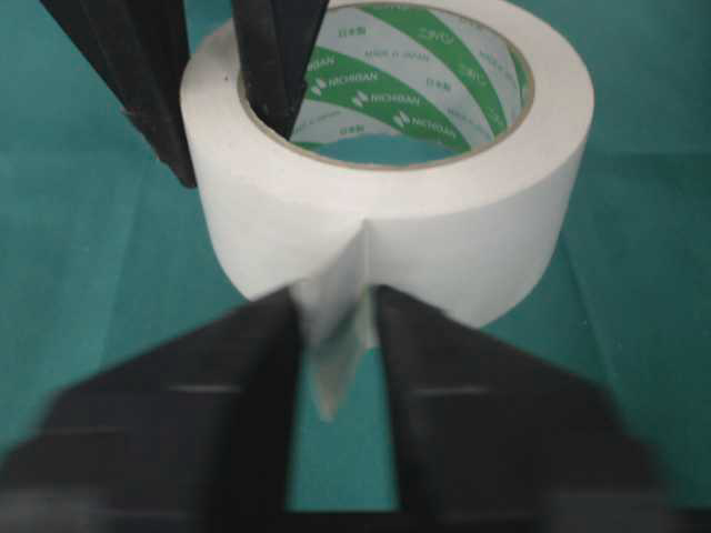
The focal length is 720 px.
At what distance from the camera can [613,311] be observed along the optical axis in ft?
1.297

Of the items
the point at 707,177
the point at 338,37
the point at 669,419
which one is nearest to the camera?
the point at 338,37

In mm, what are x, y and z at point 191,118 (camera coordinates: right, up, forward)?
(-37, 37, 166)

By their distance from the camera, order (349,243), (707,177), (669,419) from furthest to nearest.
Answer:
(707,177), (669,419), (349,243)

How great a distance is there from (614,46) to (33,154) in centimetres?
45.7

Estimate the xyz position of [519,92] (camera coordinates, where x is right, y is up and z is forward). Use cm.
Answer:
(4.4, 4.8, 18.9)

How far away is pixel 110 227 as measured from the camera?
431 mm

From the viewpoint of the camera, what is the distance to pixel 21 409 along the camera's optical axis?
0.345 meters

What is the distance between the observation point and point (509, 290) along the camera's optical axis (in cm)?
18.7

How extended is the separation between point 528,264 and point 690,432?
211 mm

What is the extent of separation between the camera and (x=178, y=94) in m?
0.183

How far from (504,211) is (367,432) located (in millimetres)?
204

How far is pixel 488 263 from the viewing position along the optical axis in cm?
17.3

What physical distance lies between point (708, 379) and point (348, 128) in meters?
0.238

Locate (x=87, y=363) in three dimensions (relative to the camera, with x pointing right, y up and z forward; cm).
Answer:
(-13.3, -4.4, 36.4)

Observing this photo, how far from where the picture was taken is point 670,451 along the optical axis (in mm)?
336

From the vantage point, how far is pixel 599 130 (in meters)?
0.510

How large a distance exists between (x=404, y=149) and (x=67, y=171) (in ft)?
0.738

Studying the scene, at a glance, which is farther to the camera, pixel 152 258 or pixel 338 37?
pixel 152 258

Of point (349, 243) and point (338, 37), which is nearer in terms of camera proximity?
point (349, 243)

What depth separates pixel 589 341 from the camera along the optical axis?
382 millimetres

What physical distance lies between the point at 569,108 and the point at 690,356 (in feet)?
0.822

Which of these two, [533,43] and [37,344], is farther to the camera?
[37,344]
